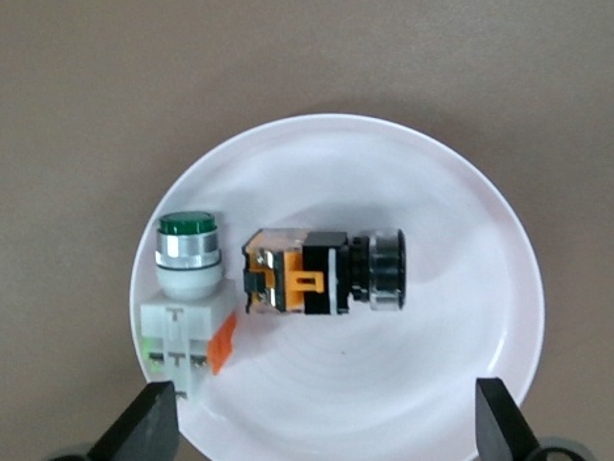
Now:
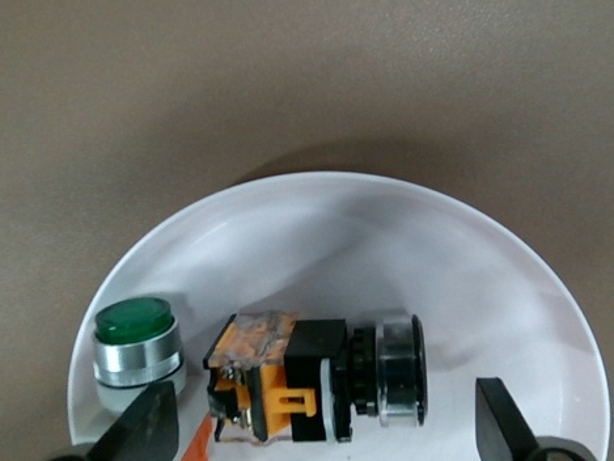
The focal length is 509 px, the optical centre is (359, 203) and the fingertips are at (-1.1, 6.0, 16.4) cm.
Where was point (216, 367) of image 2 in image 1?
[250, 253]
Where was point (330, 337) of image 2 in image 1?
[336, 238]
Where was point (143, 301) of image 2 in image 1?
[194, 213]
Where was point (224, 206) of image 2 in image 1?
[259, 141]
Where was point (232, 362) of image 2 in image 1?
[263, 250]
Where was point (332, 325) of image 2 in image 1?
[337, 233]
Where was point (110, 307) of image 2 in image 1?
[169, 214]
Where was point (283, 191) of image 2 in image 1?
[307, 132]
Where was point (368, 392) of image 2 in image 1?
[363, 279]
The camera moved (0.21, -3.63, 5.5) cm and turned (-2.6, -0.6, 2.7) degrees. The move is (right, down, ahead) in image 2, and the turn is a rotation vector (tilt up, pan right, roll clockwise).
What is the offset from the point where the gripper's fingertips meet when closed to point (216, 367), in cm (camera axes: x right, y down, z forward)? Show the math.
Match in image 1: (250, 253)
Lens distortion: small
Without the rotation = (250, 253) rotated by (2.6, 0.6, -2.7) degrees = (258, 235)
Parallax in y = 235 − 367 = -132 px
Pixels from centre = 235 − 203 = 32 px
Depth = (focal length × move down − pixels from centre × move ahead) ÷ parallax = (509 × (-3.63) − 32 × 5.5) ÷ (-132) = (-1847.67 − 176) ÷ (-132) = -2023.67 ÷ (-132) = 15.3 cm
Right of the camera = (x − centre x) × depth ÷ focal length = (216 − 359) × 15.3 ÷ 509 = -4.3 cm
Down from the camera = (y − centre y) × depth ÷ focal length = (367 − 203) × 15.3 ÷ 509 = 4.9 cm
From the fingertips = (right, down, depth) − fingertips = (-4.3, 4.9, 15.3) − (-1.1, 6.0, 16.4) = (-3.2, -1.1, -1.1) cm
If I closed now, would that point be between the fingertips? maybe
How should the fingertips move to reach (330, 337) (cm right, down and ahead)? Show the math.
Match in image 1: (336, 238)
Lens distortion: small
Without the rotation = (336, 238) rotated by (2.6, 0.6, -2.7) degrees = (343, 216)
Parallax in y = 216 − 337 = -121 px
Pixels from centre = 216 − 203 = 13 px
Depth = (focal length × move down − pixels from centre × move ahead) ÷ parallax = (509 × (-3.63) − 13 × 5.5) ÷ (-121) = (-1847.67 − 71.5) ÷ (-121) = -1919.17 ÷ (-121) = 15.9 cm
Right of the camera = (x − centre x) × depth ÷ focal length = (330 − 359) × 15.9 ÷ 509 = -0.9 cm
Down from the camera = (y − centre y) × depth ÷ focal length = (337 − 203) × 15.9 ÷ 509 = 4.2 cm
From the fingertips = (right, down, depth) − fingertips = (-0.9, 4.2, 15.9) − (-1.1, 6.0, 16.4) = (0.2, -1.8, -0.5) cm
If I closed now, would that point be between the fingertips? no
